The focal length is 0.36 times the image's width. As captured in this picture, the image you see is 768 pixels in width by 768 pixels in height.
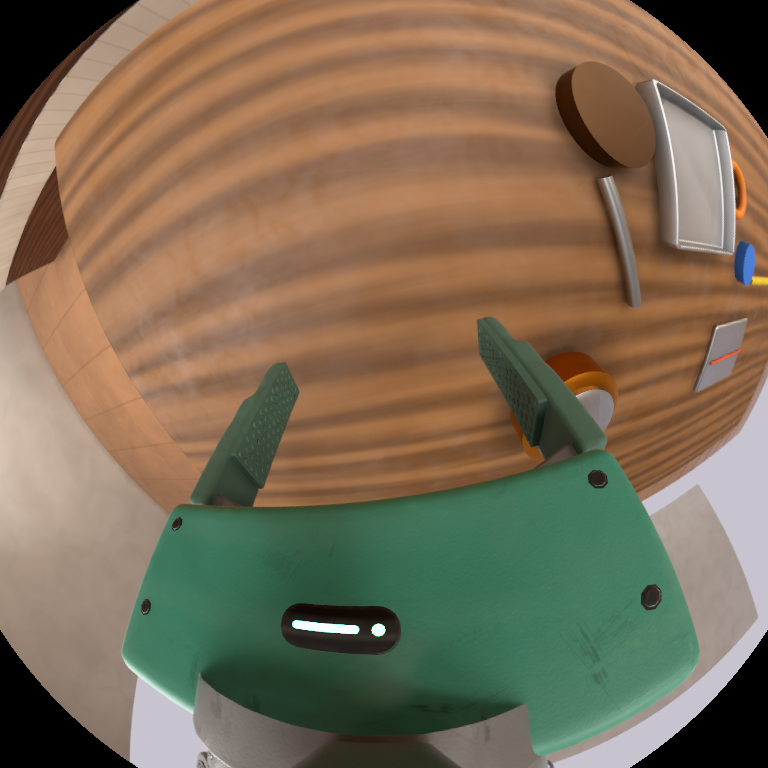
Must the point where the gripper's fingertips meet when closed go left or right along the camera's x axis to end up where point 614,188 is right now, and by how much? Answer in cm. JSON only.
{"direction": "right", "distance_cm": 18.9}

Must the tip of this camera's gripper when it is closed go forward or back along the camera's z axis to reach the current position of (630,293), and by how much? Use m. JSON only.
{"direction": "forward", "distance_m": 0.034}

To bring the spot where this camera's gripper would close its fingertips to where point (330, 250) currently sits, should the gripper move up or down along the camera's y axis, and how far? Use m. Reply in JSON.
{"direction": "up", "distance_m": 0.085}

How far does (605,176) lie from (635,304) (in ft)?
0.415

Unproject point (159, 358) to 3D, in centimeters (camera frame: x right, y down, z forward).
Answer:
(-24.8, -2.8, 23.2)

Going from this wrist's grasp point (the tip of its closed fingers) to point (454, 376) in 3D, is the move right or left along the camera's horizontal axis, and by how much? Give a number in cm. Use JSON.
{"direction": "right", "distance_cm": 6.6}

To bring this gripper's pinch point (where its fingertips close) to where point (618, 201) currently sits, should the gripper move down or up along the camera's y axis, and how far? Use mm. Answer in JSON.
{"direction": "up", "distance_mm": 137}

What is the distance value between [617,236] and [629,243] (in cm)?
1.3

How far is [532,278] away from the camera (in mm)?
193

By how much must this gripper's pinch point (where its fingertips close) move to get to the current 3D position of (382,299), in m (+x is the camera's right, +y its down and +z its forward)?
(0.000, -0.052, 0.062)

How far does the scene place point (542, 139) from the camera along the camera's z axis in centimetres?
12.5

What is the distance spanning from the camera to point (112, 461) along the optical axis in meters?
1.700

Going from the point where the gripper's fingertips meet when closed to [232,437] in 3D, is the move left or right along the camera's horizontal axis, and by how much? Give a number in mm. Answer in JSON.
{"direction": "left", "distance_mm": 59}

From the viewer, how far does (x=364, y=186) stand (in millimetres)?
158

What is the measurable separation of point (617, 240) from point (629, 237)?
1.3 centimetres

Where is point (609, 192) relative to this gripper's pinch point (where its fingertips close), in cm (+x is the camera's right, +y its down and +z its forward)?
(18.5, -14.2, -1.6)

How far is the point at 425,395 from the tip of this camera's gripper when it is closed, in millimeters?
123

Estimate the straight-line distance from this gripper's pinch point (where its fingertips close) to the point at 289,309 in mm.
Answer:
110

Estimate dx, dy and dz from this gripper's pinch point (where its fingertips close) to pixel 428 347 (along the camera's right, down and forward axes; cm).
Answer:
(3.9, -1.7, 8.5)

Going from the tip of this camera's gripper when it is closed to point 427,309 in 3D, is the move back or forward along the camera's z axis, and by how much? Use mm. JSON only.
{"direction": "forward", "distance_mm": 66}
